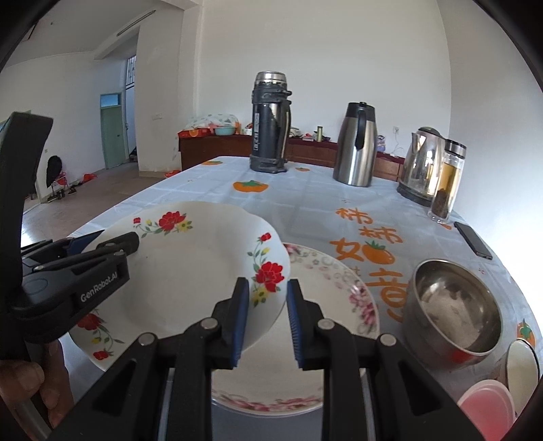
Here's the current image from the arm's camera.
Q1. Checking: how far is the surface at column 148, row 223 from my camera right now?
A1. 18.1 centimeters

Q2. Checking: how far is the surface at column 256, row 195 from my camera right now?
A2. 45.4 centimeters

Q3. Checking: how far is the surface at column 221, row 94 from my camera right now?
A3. 244.1 centimeters

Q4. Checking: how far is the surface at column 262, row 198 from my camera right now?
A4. 43.8 centimeters

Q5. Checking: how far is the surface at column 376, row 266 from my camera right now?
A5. 25.1 centimeters

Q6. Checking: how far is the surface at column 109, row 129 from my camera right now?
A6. 402.5 centimeters

